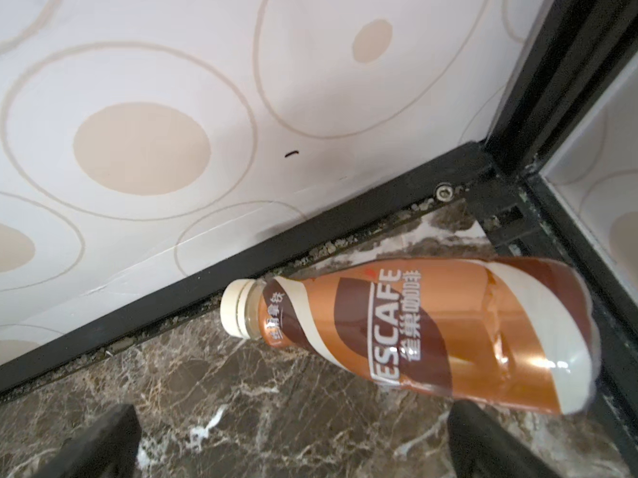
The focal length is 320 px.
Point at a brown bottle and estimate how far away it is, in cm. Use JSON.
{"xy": [480, 329], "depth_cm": 11.9}
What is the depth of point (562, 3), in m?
0.139
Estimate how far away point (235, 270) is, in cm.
24.0
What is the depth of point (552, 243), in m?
0.205
